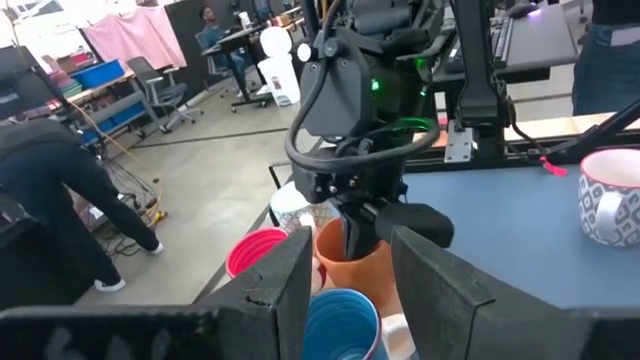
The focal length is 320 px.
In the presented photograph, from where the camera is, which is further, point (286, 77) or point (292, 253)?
point (286, 77)

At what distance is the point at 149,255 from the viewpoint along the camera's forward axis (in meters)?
2.320

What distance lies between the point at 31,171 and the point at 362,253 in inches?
79.47

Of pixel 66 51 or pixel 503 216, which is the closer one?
pixel 503 216

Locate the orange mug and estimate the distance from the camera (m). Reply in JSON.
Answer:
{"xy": [352, 266], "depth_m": 0.348}

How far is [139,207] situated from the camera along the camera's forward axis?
296.1 cm

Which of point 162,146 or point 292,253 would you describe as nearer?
point 292,253

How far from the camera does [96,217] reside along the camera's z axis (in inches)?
111.66

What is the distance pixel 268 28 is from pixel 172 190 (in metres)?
2.209

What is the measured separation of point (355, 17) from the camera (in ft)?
0.957

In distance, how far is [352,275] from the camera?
1.158ft

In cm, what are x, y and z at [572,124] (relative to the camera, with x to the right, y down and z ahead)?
(50.3, -11.8, 64.6)

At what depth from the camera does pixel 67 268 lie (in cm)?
205.0

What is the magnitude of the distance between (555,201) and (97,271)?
2.400m

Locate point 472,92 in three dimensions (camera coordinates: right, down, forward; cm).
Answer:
(25.5, -15.4, 54.8)

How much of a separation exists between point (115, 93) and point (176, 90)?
30.86 inches

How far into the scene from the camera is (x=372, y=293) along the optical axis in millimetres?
361

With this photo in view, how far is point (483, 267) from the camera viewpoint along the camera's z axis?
45.0 cm
